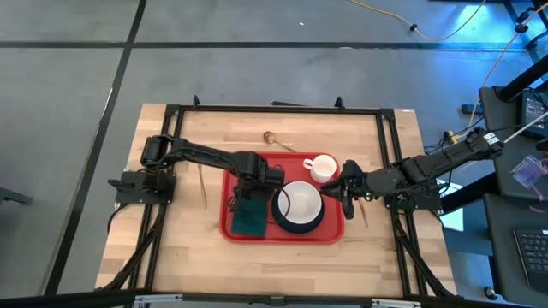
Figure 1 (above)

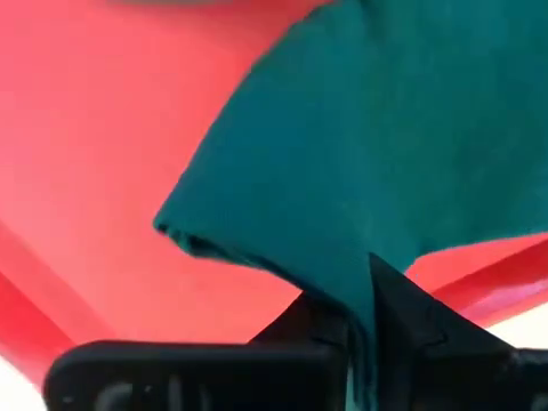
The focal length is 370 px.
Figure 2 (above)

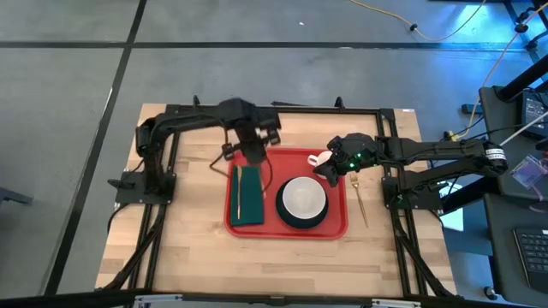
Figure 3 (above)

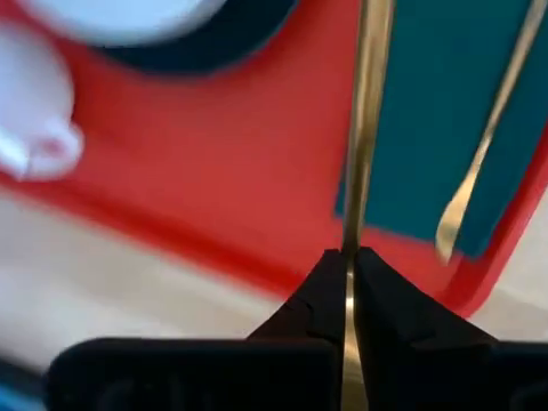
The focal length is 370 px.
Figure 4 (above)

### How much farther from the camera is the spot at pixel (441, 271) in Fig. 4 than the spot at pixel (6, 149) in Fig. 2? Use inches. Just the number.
3.6

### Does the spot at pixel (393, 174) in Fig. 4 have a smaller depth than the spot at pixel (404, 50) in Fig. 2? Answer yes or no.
No

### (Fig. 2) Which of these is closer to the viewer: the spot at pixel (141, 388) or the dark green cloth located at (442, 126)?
spot at pixel (141, 388)

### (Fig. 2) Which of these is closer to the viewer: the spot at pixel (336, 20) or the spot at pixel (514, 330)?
spot at pixel (336, 20)

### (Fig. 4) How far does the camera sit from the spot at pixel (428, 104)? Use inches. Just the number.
9.8

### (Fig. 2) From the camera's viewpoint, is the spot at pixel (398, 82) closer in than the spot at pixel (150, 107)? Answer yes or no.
Yes

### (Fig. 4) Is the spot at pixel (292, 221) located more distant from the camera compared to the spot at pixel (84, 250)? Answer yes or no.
No

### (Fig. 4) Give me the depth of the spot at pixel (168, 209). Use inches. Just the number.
12.9

